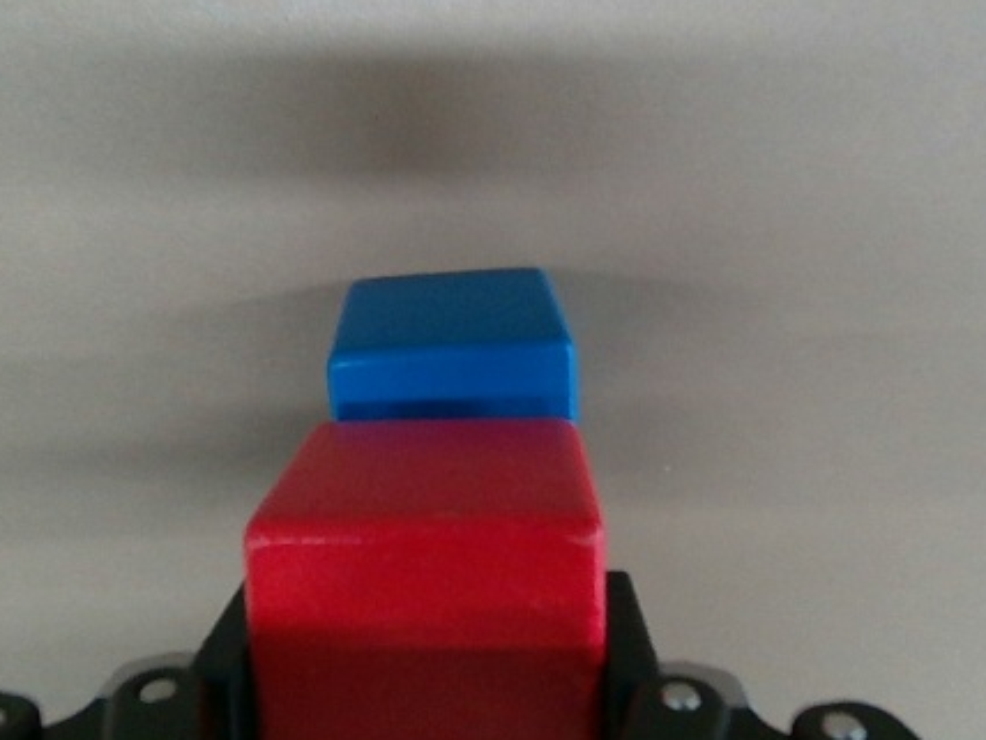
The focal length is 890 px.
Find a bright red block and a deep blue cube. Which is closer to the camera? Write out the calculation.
Bright red block: at (427, 621), depth ~ 12.1 cm
Deep blue cube: at (450, 346), depth ~ 17.9 cm
Depths: 12.1 < 17.9
Answer: bright red block
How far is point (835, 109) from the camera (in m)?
0.215
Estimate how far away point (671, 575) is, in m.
0.253
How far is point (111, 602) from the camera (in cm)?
24.2
